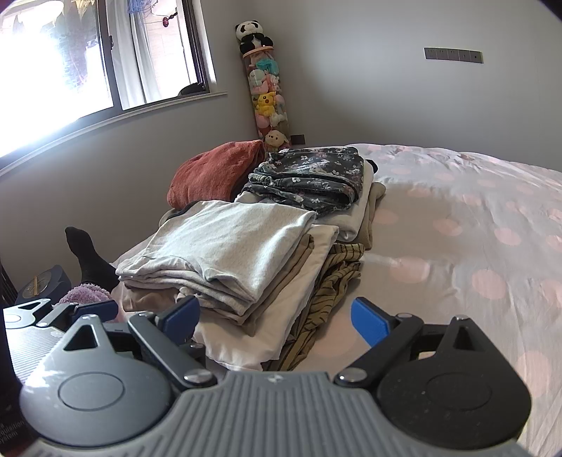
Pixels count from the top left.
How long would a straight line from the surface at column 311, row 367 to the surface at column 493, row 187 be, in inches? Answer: 30.1 inches.
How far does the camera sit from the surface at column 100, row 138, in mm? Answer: 1110 millimetres.
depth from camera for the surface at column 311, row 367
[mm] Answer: 294 millimetres.
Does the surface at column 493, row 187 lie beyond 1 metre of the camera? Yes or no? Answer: No.
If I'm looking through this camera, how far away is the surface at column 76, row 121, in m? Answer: 1.019 metres.
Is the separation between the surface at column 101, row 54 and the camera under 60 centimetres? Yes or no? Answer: No.
